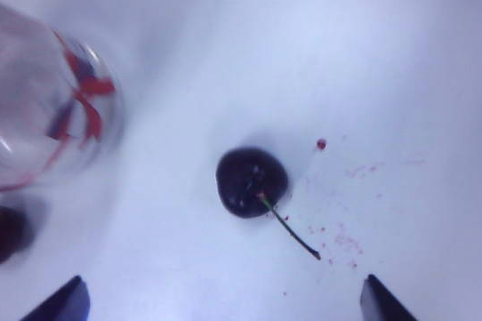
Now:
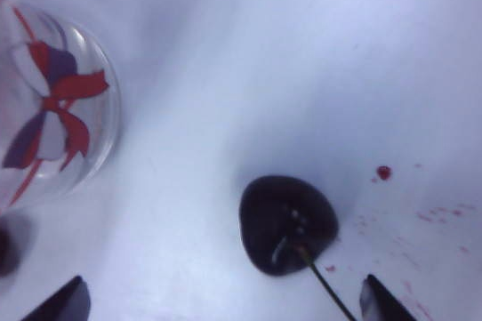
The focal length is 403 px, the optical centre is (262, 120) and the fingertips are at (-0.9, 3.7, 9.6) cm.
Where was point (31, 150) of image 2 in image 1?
[62, 127]
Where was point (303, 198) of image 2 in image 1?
[262, 159]
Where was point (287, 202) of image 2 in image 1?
[250, 161]
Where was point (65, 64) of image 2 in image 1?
[86, 70]
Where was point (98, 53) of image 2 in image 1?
[106, 65]
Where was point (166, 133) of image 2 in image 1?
[159, 124]
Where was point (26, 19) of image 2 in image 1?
[61, 37]
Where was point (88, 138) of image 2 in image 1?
[100, 125]
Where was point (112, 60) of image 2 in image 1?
[116, 71]
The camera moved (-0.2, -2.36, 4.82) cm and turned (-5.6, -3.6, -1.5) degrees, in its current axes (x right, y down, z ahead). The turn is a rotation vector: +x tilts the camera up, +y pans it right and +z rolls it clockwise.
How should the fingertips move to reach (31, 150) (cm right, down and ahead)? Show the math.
Match in image 1: (62, 127)
Lens distortion: small
Corrected for the turn = (62, 127) rotated by (5.6, 3.6, 1.5) degrees = (92, 83)
Shift in y = 83 - 150 = -67 px
Pixels from centre = 83 - 120 = -37 px
Depth = (focal length · move down - pixels from centre · move ahead) / shift = (403 · (-2.36) - (-37) · 4.82) / (-67) = (-951.08 - (-178.34)) / (-67) = -772.74 / (-67) = 11.5 cm
Right of the camera = (x - centre x) · depth / focal length = (31 - 262) · 11.5 / 403 = -6.6 cm
Down from the camera = (y - centre y) · depth / focal length = (150 - 120) · 11.5 / 403 = 0.9 cm
Offset = (right, down, depth) - fingertips = (-6.6, 0.9, 11.5) - (-0.9, 3.7, 9.6) = (-5.7, -2.8, 1.9) cm
Would closing now pinch that exact spot? no
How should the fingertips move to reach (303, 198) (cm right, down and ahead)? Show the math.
Match in image 1: (262, 159)
Lens distortion: small
Corrected for the turn = (262, 159) rotated by (5.6, 3.6, 1.5) degrees = (287, 120)
Shift in y = 120 - 198 = -78 px
Pixels from centre = 120 - 120 = 0 px
Depth = (focal length · move down - pixels from centre · move ahead) / shift = (403 · (-2.36) - 0 · 4.82) / (-78) = (-951.08 - 0) / (-78) = -951.08 / (-78) = 12.2 cm
Right of the camera = (x - centre x) · depth / focal length = (303 - 262) · 12.2 / 403 = 1.2 cm
Down from the camera = (y - centre y) · depth / focal length = (198 - 120) · 12.2 / 403 = 2.4 cm
Offset = (right, down, depth) - fingertips = (1.2, 2.4, 12.2) - (-0.9, 3.7, 9.6) = (2.1, -1.3, 2.6) cm
Would closing now pinch that exact spot? no
